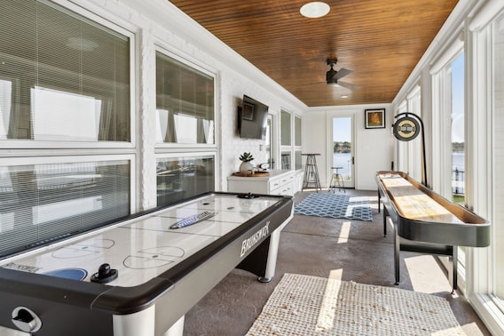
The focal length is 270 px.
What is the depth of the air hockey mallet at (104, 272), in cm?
102.1
